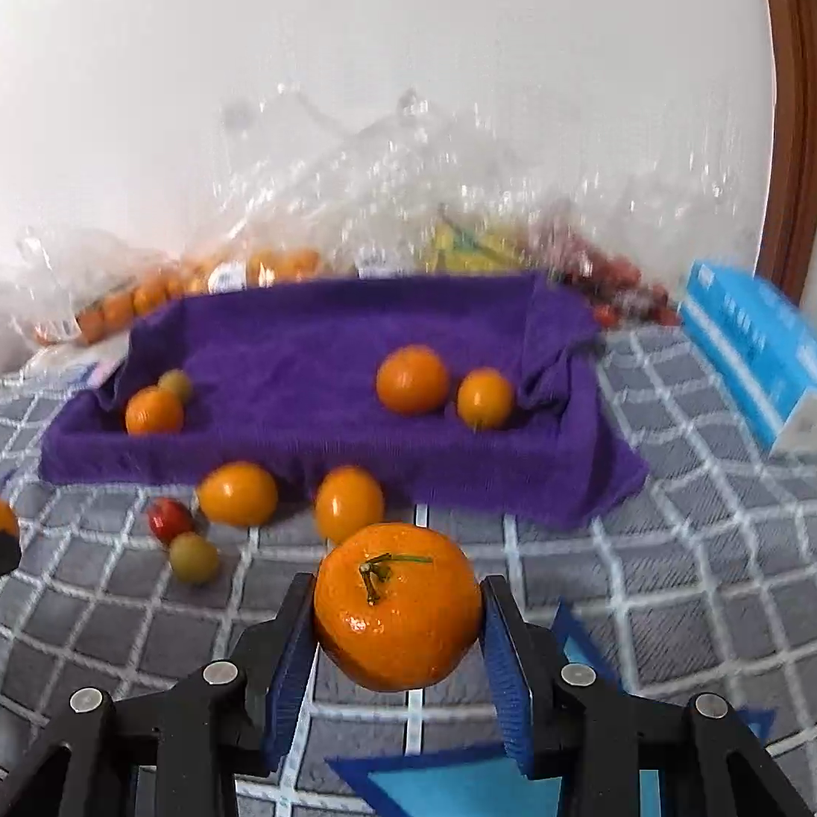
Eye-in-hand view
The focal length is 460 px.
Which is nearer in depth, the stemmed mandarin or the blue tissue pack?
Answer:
stemmed mandarin
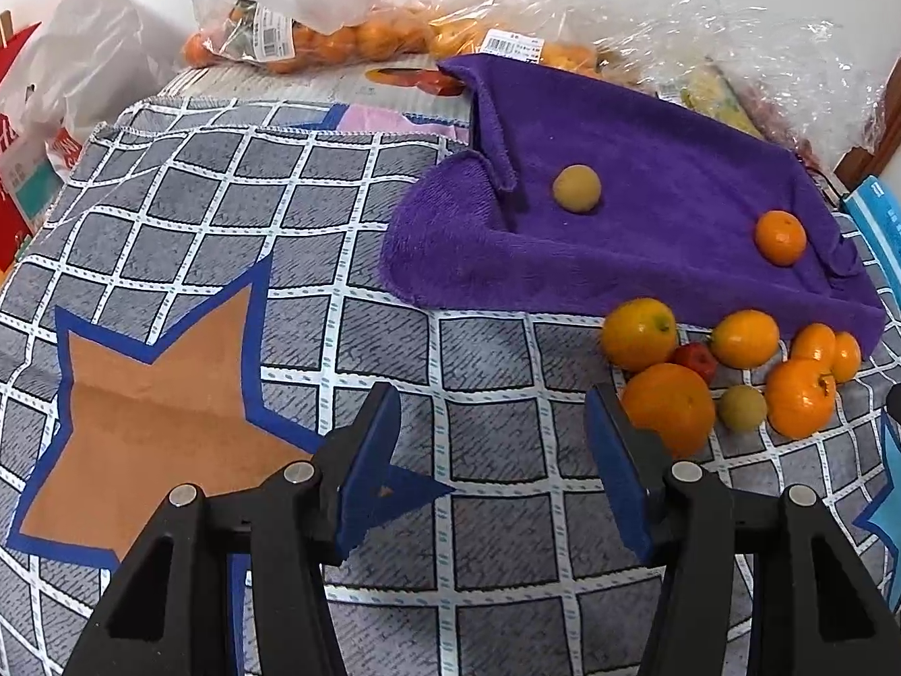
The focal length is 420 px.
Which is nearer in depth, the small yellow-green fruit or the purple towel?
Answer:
small yellow-green fruit
